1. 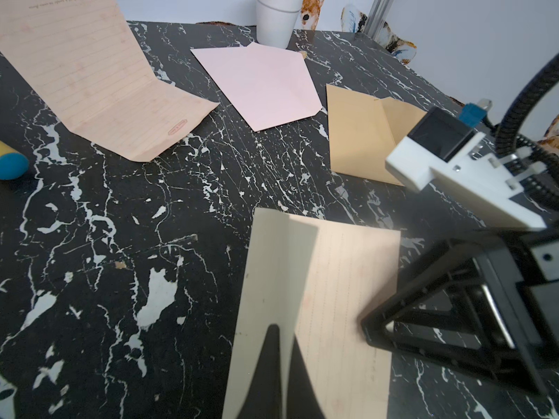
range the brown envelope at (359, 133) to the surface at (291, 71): 149 millimetres.
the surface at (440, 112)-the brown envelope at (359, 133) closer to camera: The surface at (440, 112).
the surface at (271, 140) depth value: 311 millimetres.
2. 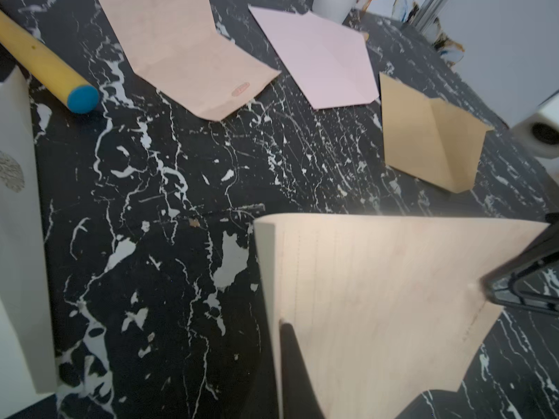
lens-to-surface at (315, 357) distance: 118 millimetres.
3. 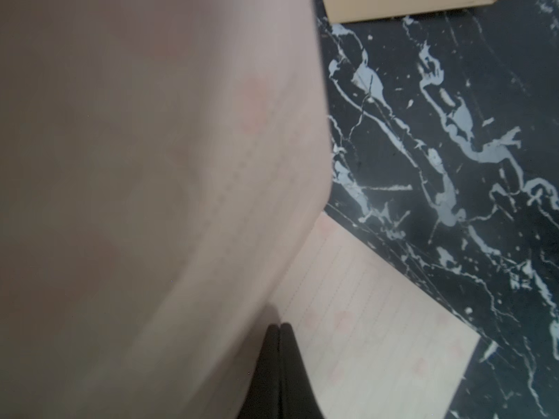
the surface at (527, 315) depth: 134 millimetres.
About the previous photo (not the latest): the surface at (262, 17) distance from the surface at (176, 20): 168 millimetres.
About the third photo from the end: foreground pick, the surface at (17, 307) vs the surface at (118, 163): The surface at (17, 307).
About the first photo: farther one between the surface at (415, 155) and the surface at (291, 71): The surface at (291, 71).
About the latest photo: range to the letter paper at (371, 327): 111 millimetres.
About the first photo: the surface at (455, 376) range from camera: 194 millimetres.
